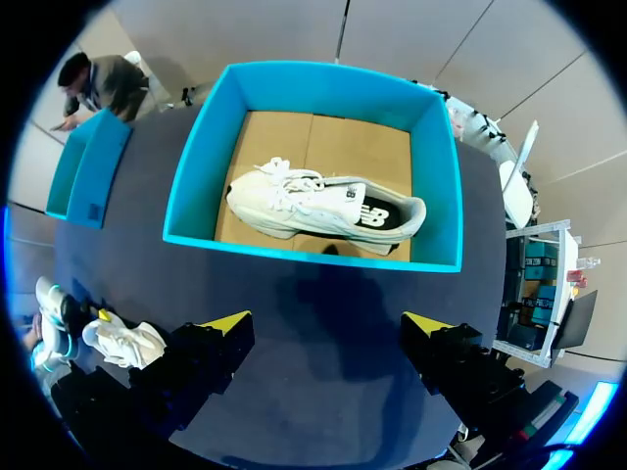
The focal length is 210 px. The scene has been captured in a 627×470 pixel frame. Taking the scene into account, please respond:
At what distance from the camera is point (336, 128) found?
368 millimetres

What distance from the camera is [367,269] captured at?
0.352 meters

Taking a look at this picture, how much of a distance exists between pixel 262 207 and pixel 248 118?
0.765 feet

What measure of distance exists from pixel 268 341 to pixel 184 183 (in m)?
0.286

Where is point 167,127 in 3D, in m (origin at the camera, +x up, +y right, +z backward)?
(0.284, -0.403, -0.341)

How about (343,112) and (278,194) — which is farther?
(343,112)

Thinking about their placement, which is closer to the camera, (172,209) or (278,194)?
(172,209)

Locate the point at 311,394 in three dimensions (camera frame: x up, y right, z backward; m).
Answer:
(-0.297, -0.031, -0.318)

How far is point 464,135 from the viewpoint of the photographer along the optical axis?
4.428 feet

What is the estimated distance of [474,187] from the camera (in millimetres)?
395

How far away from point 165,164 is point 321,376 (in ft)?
1.818

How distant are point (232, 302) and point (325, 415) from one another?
0.994ft

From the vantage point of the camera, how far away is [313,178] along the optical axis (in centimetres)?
26.5

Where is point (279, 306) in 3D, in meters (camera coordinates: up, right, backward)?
(-0.113, -0.081, -0.332)

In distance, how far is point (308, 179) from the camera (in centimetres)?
26.0

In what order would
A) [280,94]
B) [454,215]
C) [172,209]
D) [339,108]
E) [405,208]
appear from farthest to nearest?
[339,108], [280,94], [405,208], [454,215], [172,209]

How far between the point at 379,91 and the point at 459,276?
1.297 feet

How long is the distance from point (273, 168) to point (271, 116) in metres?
0.181

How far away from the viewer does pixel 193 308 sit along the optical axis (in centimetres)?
31.4

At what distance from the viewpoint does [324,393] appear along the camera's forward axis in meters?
0.321

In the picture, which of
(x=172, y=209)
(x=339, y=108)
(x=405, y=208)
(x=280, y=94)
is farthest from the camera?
(x=339, y=108)

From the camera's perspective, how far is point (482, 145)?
137.1 cm
